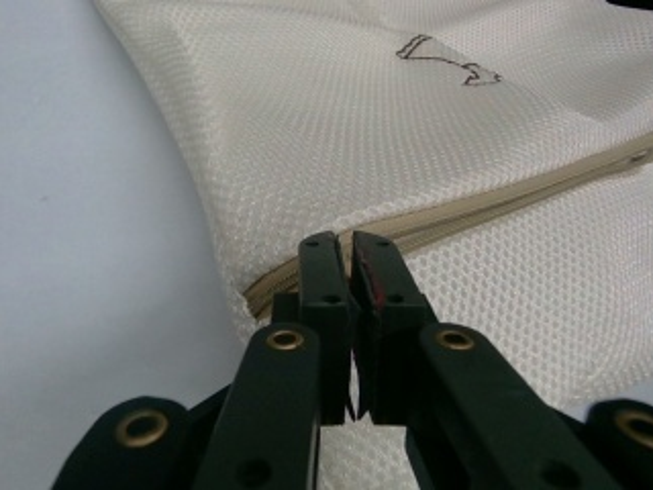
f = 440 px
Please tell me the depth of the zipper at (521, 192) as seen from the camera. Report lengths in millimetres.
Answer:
214 mm from the camera.
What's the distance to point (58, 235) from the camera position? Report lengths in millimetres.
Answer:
Roughly 165 mm.
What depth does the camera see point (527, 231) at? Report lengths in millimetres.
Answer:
Somewhere near 207 mm.
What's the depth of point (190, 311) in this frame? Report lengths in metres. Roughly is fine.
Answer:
0.17 m from the camera.
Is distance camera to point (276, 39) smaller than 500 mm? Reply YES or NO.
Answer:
YES
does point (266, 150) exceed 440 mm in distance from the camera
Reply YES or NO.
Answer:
NO
